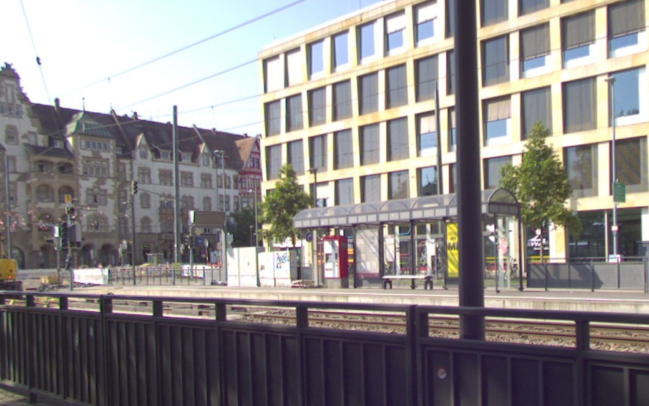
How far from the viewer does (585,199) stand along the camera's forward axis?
1370 inches

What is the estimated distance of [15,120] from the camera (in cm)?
8078

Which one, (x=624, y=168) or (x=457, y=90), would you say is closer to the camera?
(x=457, y=90)

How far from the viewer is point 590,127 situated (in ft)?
116

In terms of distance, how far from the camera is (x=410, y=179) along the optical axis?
144ft

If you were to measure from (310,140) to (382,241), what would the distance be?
30601 mm

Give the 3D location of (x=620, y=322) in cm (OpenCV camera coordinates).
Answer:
(598, 233, 1200)

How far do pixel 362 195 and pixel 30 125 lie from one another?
53.0 m

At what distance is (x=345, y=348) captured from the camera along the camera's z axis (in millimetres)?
7153

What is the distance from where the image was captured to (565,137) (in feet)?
118

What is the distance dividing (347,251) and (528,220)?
11972 millimetres

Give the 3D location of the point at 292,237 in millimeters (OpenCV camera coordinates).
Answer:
(-2071, 2357, 43426)

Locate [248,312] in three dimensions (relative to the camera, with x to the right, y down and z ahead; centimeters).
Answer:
(-231, 326, 1907)

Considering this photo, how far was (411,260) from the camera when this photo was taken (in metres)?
21.1

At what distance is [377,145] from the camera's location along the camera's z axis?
46.9 metres

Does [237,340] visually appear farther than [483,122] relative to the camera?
Yes

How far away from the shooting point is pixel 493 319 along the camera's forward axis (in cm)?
1404

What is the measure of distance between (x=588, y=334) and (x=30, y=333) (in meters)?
8.50

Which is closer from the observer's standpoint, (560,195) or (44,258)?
(560,195)

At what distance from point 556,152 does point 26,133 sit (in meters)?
68.0

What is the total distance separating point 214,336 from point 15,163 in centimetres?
8012

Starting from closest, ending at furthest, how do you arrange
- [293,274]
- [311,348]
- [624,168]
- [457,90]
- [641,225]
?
1. [457,90]
2. [311,348]
3. [293,274]
4. [624,168]
5. [641,225]

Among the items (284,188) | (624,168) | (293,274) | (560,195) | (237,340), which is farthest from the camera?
(284,188)
